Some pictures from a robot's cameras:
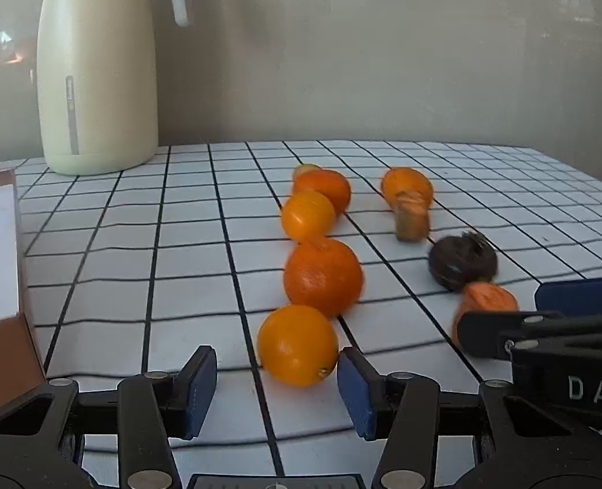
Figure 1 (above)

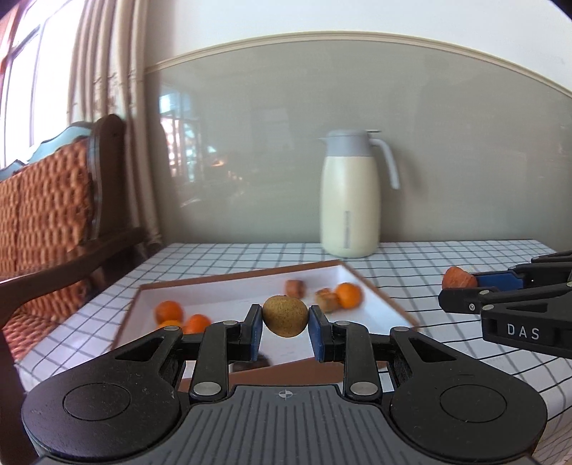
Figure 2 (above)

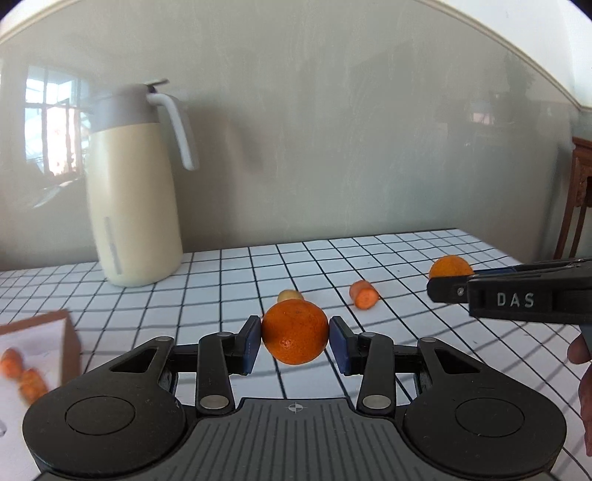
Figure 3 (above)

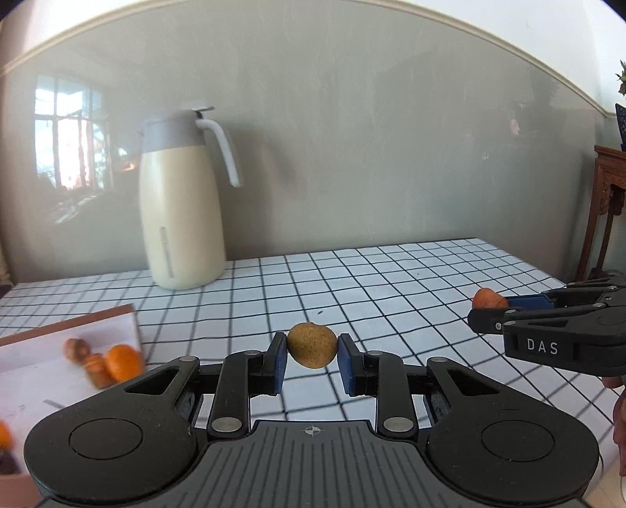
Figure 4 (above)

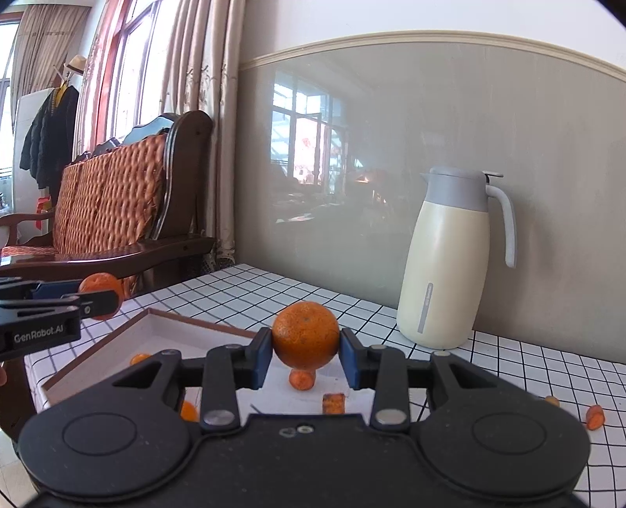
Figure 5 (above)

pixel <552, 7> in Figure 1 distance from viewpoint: 22.6 in
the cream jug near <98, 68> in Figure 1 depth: 14.0 in
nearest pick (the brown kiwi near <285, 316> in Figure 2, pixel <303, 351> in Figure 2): the brown kiwi near <285, 316> in Figure 2
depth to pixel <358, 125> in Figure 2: 23.7 in
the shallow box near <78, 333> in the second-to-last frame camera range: 10.0 in
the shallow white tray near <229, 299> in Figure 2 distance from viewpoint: 16.0 in
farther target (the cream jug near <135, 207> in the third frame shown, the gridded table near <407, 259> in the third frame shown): the gridded table
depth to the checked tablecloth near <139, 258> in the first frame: 10.2 in
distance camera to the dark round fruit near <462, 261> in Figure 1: 9.2 in
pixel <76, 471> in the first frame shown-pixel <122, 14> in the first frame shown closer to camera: pixel <76, 471> in the first frame shown
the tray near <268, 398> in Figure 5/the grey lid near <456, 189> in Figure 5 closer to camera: the tray
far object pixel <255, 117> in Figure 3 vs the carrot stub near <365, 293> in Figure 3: pixel <255, 117> in Figure 3
